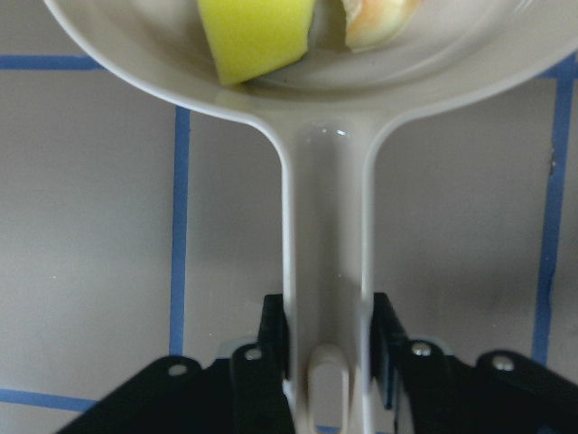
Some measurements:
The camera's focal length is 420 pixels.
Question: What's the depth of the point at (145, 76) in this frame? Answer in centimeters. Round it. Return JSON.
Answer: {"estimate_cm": 15}

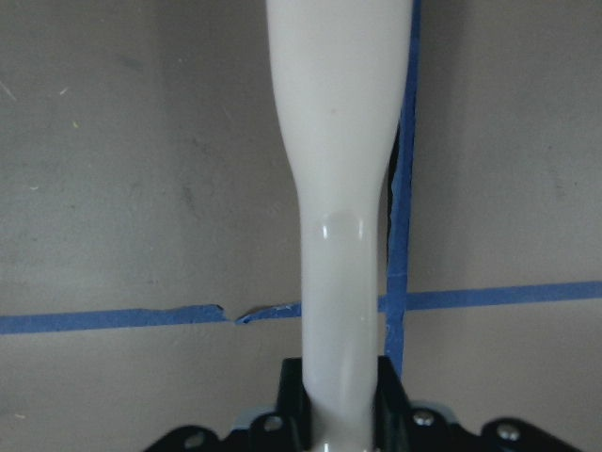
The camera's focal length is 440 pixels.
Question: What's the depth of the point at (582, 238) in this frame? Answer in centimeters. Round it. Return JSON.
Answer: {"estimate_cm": 20}

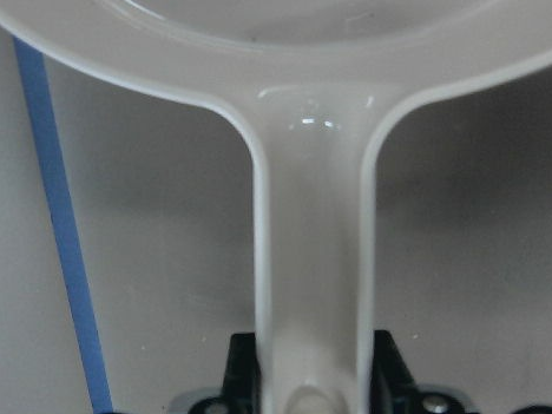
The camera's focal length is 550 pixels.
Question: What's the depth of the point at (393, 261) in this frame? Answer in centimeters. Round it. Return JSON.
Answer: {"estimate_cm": 22}

